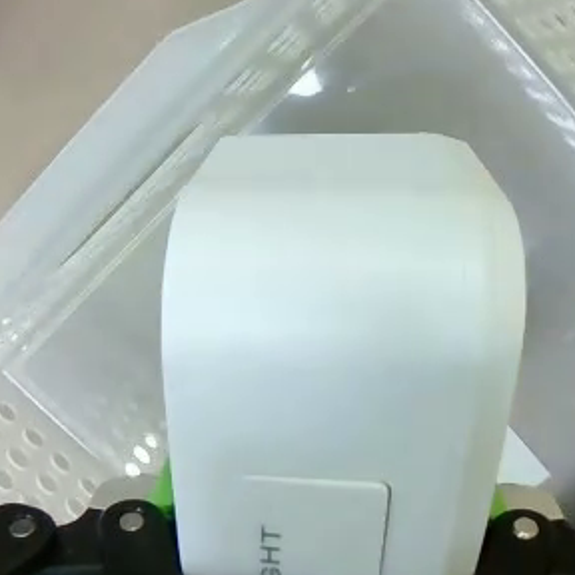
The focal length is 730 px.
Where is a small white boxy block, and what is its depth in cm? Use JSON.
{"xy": [338, 324], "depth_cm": 8.0}
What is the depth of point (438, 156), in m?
0.10
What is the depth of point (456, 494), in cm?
8.5
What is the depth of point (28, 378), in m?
0.24
